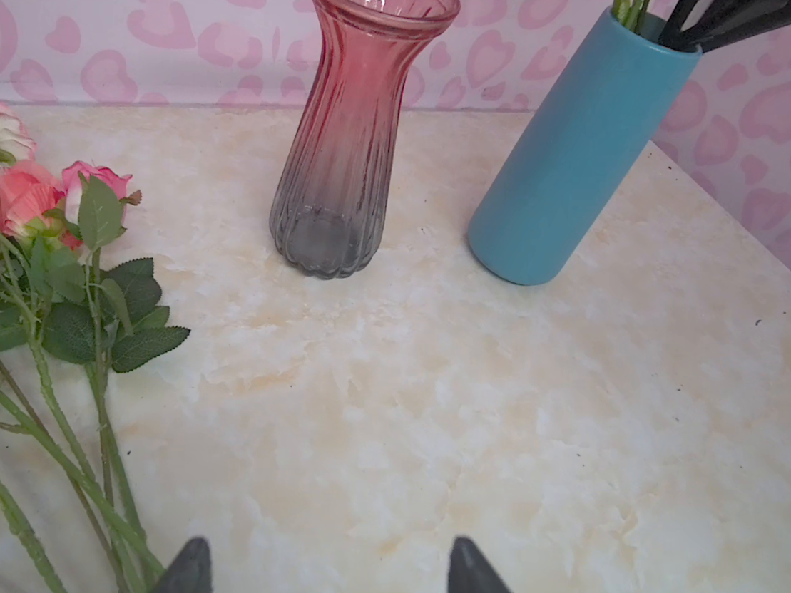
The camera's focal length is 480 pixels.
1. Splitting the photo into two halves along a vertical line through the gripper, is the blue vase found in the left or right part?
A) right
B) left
A
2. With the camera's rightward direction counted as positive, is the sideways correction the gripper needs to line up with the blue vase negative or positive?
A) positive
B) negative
A
